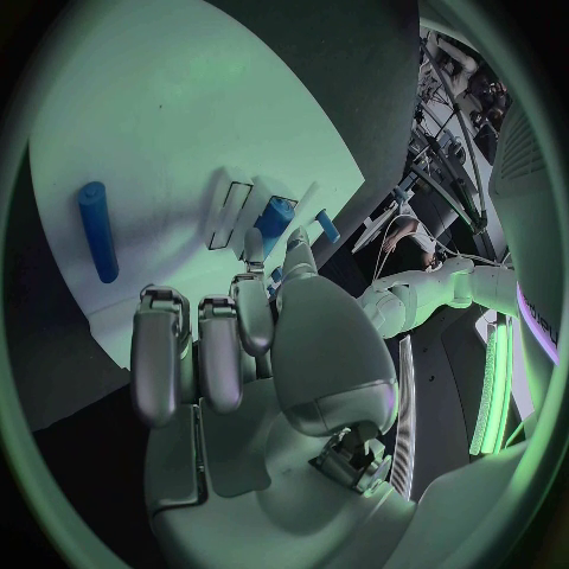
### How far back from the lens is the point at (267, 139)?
From where the picture was taken, the point at (267, 139) is about 9.4cm away.

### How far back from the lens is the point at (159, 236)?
From where the picture was taken, the point at (159, 236) is about 9.2cm away.

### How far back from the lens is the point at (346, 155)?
From where the picture was taken, the point at (346, 155) is about 16.7cm away.

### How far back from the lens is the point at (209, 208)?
From where the picture was taken, the point at (209, 208) is about 10.8cm away.

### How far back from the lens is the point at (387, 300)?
From where the picture was taken, the point at (387, 300) is about 28.9cm away.

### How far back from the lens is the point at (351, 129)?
From where the picture was taken, the point at (351, 129) is about 13.4cm away.

